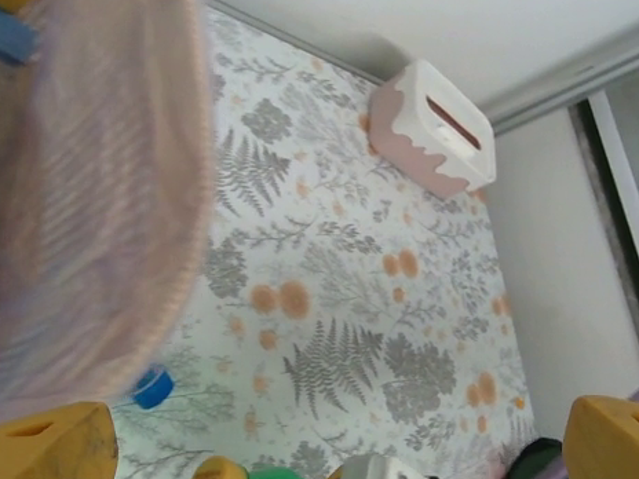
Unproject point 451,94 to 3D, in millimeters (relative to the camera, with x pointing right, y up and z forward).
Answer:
(187, 207, 762)

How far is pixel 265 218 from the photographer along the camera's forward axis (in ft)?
1.858

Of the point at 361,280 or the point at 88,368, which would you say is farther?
the point at 361,280

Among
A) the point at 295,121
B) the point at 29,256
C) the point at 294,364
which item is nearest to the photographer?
the point at 29,256

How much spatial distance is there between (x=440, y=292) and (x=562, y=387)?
35.6 cm

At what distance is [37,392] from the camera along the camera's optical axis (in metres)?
0.120

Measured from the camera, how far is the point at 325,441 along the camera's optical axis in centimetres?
53.9

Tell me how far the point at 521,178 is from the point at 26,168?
947mm

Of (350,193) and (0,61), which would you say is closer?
(0,61)

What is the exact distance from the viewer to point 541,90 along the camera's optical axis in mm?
930

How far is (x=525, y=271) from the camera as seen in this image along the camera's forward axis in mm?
996

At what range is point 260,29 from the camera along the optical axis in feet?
2.140

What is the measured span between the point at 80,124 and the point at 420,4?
64.3cm

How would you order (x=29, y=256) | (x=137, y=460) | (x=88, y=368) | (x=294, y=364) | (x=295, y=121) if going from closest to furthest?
(x=88, y=368) < (x=29, y=256) < (x=137, y=460) < (x=294, y=364) < (x=295, y=121)

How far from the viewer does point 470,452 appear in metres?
0.698

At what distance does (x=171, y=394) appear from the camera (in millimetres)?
442

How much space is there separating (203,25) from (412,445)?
0.572 metres

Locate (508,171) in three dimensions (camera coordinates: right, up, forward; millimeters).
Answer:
(367, 132, 1040)

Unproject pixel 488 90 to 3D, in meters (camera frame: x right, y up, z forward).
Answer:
(0.308, 0.273, 0.975)

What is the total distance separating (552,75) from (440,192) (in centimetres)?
33.3

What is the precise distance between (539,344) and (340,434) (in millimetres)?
551

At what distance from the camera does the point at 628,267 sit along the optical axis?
87.5cm

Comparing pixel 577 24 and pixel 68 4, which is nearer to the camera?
pixel 68 4
